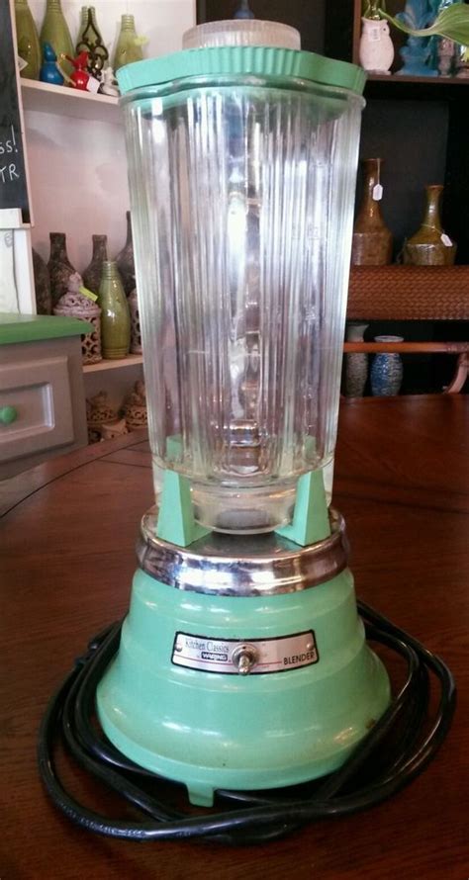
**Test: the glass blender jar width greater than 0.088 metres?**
yes

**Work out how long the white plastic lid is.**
That's around 0.060 metres.

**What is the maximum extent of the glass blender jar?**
It's about 0.284 metres long.

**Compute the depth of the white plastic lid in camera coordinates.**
The white plastic lid sits about 0.537 metres away.

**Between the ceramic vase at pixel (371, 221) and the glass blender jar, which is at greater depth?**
That's the ceramic vase.

